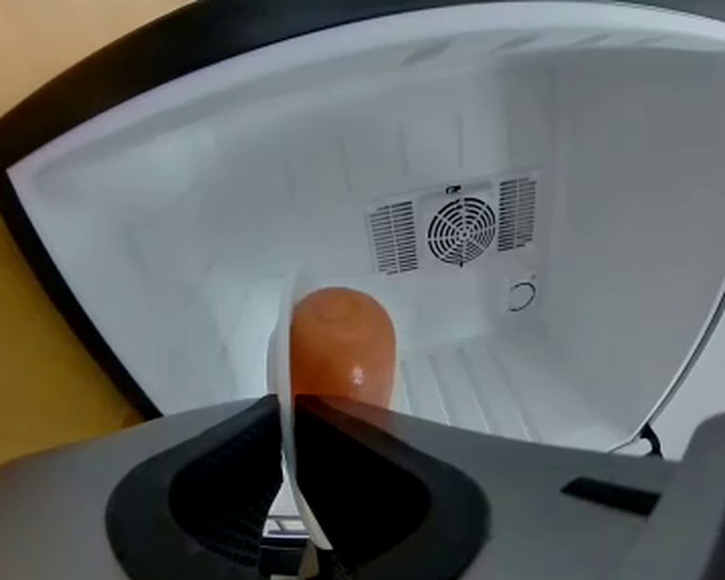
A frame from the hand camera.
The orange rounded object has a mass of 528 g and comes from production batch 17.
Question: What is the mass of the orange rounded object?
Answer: 528 g

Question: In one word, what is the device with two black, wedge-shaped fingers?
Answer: Gripper

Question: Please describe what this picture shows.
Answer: The picture shows a view into a white, fridge-like compartment with vents on its back wall, an orange rounded object inside, and a black gripper holding a thin white item in the foreground.

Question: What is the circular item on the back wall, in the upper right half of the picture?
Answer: It is a round fan grille.

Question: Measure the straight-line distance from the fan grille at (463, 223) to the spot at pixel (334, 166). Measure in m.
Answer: 0.164m.

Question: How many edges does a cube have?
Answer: A cube has twelve edges.

